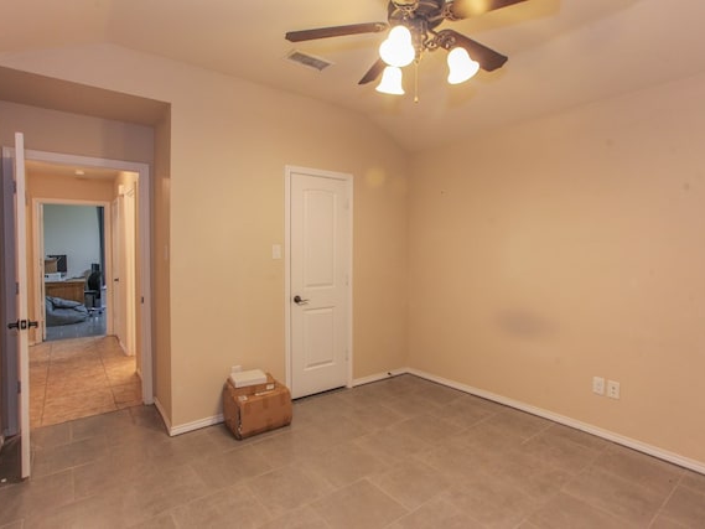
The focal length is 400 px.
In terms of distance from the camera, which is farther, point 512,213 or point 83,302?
point 83,302

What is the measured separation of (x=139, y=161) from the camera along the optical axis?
3576 millimetres

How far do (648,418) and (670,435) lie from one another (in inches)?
5.8

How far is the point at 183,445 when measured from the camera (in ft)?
9.63

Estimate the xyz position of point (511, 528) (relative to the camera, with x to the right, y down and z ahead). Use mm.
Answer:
(813, 1350, 2044)

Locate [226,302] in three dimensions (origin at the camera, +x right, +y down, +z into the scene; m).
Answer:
(-1.02, 0.31, 3.28)

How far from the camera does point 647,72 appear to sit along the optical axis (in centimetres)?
259

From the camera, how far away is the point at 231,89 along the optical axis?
323 centimetres

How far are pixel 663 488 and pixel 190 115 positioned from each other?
3.99 m

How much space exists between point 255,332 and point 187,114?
1800 millimetres

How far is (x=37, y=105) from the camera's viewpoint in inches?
122

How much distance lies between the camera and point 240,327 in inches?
133

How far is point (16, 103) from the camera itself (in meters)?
3.03

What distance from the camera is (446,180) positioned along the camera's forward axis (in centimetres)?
412

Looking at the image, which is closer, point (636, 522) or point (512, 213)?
point (636, 522)

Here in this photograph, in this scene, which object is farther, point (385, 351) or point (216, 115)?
point (385, 351)

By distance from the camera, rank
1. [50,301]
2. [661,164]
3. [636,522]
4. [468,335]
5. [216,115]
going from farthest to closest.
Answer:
1. [50,301]
2. [468,335]
3. [216,115]
4. [661,164]
5. [636,522]

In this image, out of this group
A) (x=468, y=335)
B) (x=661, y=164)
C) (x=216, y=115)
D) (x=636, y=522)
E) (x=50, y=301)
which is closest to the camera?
(x=636, y=522)

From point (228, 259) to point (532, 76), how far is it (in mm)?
2702

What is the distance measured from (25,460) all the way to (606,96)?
454cm

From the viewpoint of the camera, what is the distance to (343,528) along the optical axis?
206 cm

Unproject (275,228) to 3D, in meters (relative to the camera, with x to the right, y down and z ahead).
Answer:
(-0.67, -0.31, 3.53)

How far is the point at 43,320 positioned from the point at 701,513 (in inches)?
309
